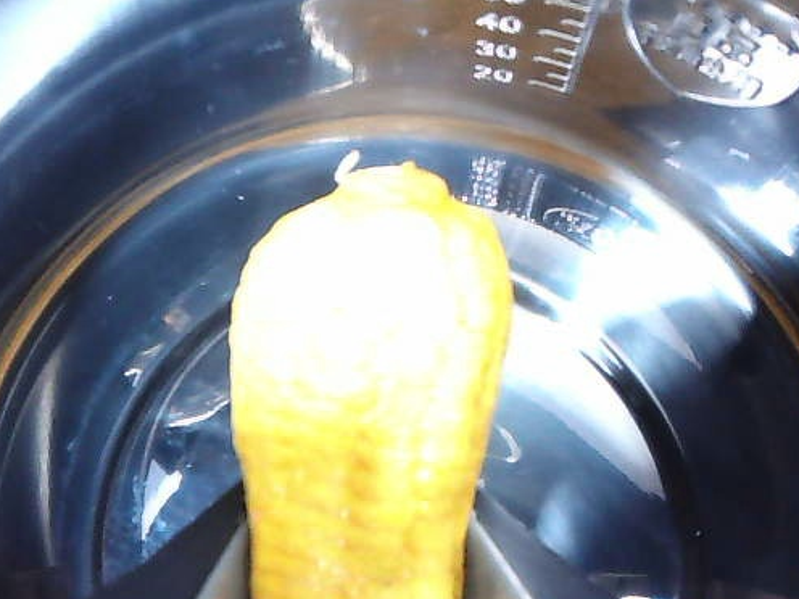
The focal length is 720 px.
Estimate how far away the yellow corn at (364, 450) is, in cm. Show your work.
Physical size ≈ 3.5 cm
Edge pixels: (235, 448), (485, 452)
Apparent size = √((485 − 235)² + (452 − 448)²) = 250 px
Depth = focal length × physical size / apparent size = 720 × 3.5 / 250 = 10.1 cm
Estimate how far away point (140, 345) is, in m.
0.186
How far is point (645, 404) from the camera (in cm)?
18.5
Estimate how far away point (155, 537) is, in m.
0.187
